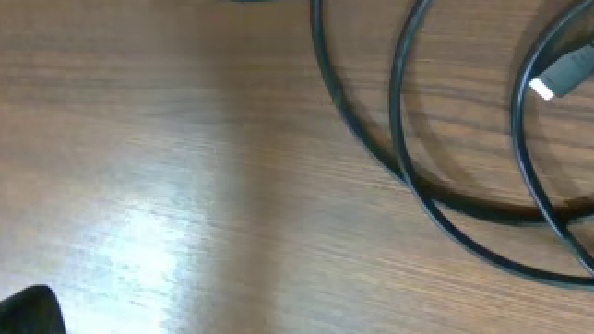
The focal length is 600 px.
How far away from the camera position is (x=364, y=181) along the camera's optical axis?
0.298 metres

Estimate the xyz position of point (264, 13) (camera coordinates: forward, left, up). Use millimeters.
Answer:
(294, 15, 76)

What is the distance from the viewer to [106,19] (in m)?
0.346

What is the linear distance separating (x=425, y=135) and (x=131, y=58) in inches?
6.90

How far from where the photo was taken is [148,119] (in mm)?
356

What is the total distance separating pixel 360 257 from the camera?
0.314 meters

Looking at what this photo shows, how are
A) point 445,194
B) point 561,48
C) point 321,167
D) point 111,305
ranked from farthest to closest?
1. point 111,305
2. point 321,167
3. point 445,194
4. point 561,48

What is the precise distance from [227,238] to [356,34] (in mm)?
148

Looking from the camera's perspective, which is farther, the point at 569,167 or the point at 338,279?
the point at 338,279

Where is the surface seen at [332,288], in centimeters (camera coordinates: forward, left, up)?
(33.0, -2.0, -6.5)

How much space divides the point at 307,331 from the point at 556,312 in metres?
0.140

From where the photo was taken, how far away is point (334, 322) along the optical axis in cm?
33.8

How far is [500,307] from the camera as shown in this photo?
0.284 meters

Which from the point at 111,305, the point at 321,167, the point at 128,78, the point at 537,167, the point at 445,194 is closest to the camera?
the point at 537,167

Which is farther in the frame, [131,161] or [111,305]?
[111,305]

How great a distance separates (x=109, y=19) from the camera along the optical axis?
0.345 metres

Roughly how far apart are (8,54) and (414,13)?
276 mm

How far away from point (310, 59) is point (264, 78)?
1.15 inches

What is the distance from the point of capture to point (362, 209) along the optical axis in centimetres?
30.4

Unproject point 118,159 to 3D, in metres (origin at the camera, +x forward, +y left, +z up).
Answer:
(0.379, 0.107, 0.005)

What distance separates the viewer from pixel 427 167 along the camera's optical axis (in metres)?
0.278

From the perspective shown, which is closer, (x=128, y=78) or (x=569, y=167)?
(x=569, y=167)

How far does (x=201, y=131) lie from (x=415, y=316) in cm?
15.2
